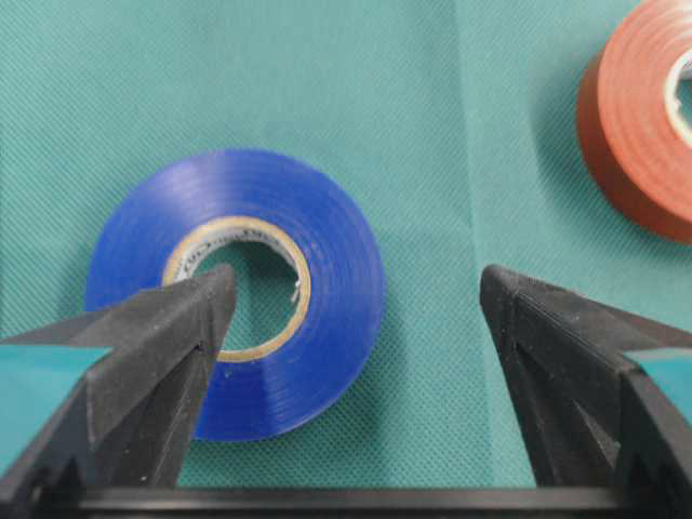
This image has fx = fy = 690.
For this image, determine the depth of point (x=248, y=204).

Looks like 17.7 cm.

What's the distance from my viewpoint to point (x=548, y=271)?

It's roughly 19.5 cm from the lens.

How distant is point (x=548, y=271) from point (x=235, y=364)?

Somewhere around 9.2 cm.

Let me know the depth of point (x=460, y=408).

About 18.6 cm.

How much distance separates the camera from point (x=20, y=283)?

That's 18.9 cm.

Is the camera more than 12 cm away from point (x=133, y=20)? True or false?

true

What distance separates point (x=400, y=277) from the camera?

I'd say 19.3 cm.

